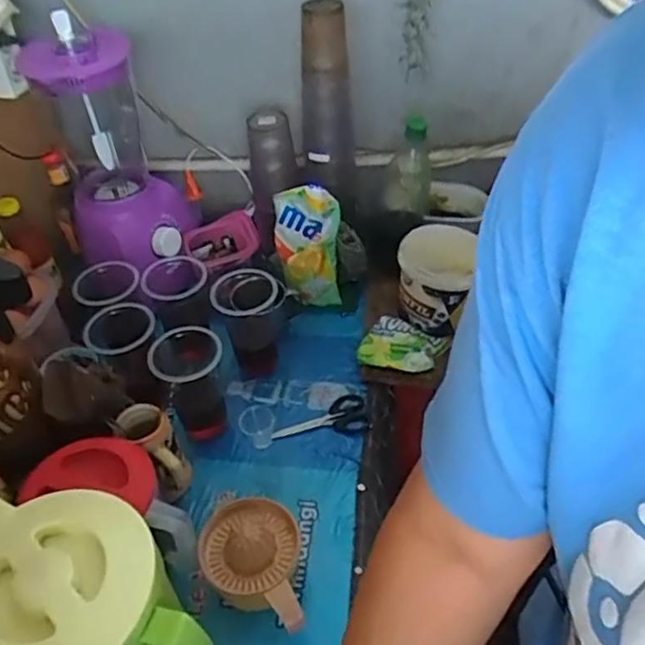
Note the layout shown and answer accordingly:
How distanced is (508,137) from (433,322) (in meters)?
0.357

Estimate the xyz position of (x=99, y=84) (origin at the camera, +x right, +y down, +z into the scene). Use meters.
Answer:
(-0.280, -0.298, 0.780)

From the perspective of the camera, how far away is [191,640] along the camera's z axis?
44.4 centimetres

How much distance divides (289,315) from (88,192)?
1.179ft

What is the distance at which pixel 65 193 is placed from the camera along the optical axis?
3.531ft

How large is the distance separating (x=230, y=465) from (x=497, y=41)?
2.371 feet

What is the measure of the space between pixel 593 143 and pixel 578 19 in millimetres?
860

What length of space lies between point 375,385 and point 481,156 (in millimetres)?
429

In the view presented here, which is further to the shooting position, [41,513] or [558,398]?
[41,513]

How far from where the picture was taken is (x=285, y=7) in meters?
1.040

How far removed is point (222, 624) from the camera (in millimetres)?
685

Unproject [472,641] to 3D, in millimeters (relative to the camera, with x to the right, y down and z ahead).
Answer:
(102, 216, 422)

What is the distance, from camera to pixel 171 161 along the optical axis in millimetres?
1132

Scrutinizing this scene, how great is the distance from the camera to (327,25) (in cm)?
82.2

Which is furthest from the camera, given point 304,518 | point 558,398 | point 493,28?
point 493,28

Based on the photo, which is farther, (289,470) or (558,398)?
(289,470)

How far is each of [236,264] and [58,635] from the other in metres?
0.649

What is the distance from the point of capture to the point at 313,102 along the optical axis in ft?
2.990

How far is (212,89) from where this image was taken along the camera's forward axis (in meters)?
1.127

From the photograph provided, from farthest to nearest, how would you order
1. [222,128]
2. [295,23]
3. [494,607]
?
1. [222,128]
2. [295,23]
3. [494,607]

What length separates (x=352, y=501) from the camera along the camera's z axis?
0.769 m

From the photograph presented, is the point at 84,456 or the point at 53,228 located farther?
the point at 53,228

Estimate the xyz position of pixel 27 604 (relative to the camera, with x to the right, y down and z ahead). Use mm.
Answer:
(-213, 204, 450)
